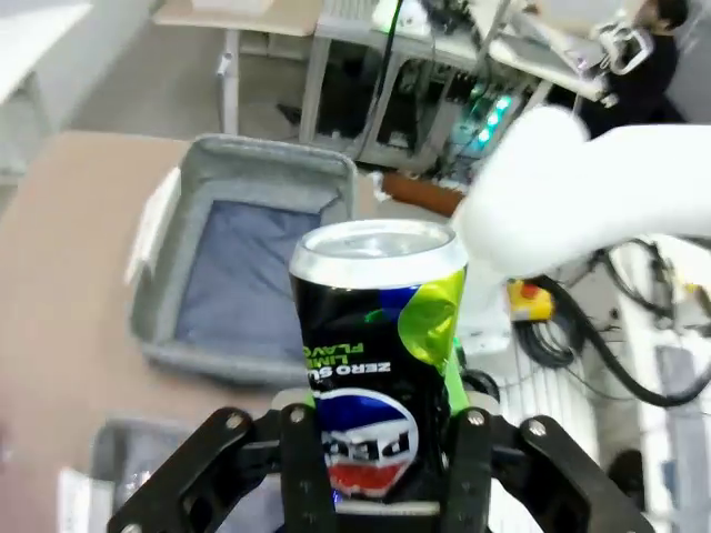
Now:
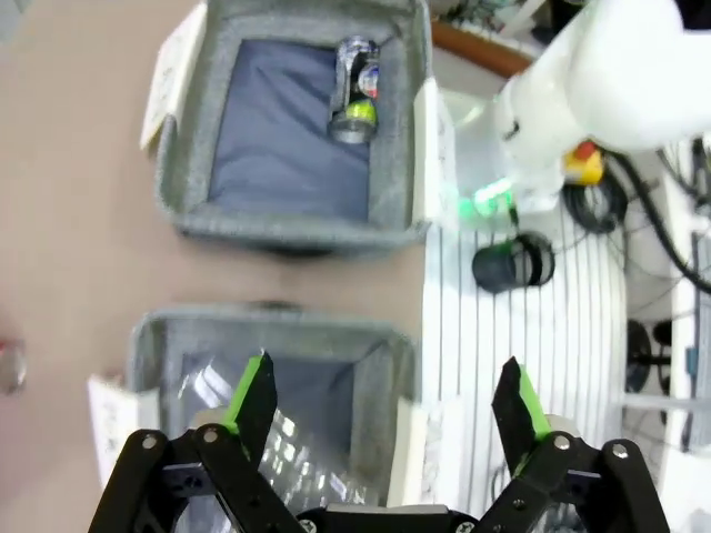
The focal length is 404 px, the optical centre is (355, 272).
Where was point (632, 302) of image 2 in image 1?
[601, 428]
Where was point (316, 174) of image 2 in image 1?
[266, 321]
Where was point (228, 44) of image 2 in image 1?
[201, 204]
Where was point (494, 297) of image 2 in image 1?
hidden
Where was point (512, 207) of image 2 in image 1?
[459, 349]
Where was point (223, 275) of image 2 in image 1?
[182, 400]
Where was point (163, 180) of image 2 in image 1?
[134, 312]
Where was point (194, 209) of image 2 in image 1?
[162, 343]
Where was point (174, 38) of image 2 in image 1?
[154, 197]
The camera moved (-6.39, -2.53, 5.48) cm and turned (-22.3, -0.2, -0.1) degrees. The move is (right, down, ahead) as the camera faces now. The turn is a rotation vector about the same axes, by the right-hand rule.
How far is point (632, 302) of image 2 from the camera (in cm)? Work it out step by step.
Same point in image 1: (601, 428)
Lens distortion: too large to triangulate
Estimated depth ≈ 66.2 cm
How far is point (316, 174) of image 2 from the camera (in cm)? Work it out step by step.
Same point in image 1: (266, 321)
Lens distortion: small
With the camera's turn undone = (266, 321) rotated by (22.3, 0.2, 0.1) degrees = (265, 161)
Parallax in x = 265 − 316 = -51 px
Pixels from centre = 265 − 355 = -90 px
Depth = (focal length × move right − pixels from centre × move ahead) ÷ parallax = (404 × (-6.39) − (-90) × 5.48) ÷ (-51) = (-2581.56 − (-493.2)) ÷ (-51) = -2088.36 ÷ (-51) = 40.9 cm
